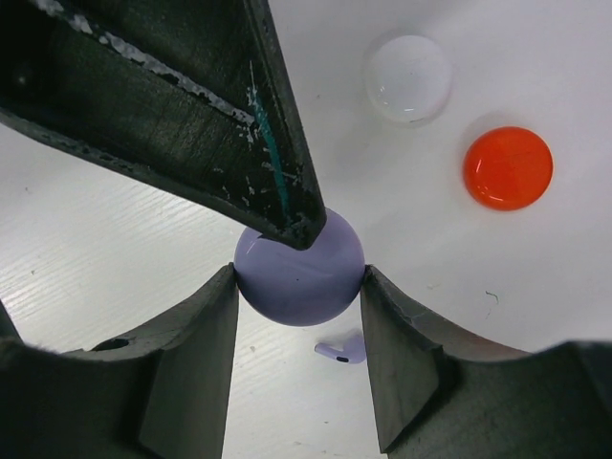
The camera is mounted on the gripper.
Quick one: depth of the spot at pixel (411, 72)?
Its depth is about 21.2 centimeters.
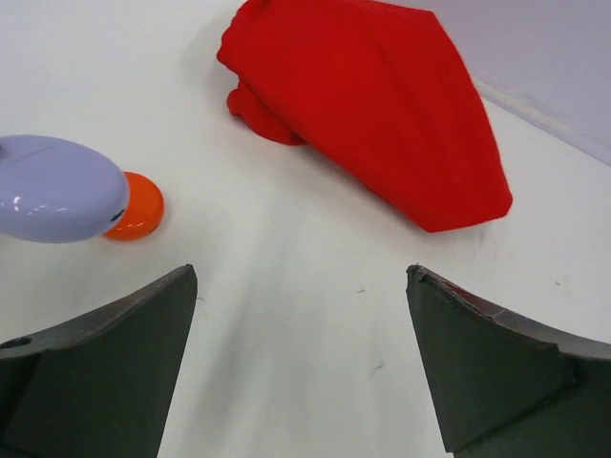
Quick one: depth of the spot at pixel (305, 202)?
Its depth is about 31.2 centimeters.
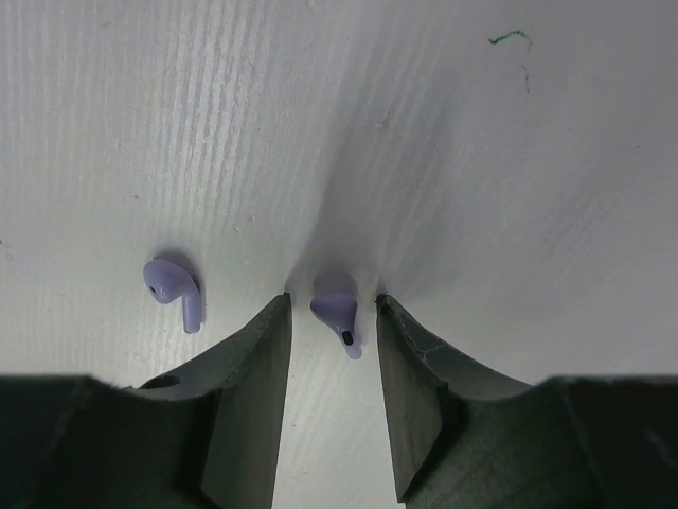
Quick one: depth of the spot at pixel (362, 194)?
Its depth is about 13.0 centimeters.
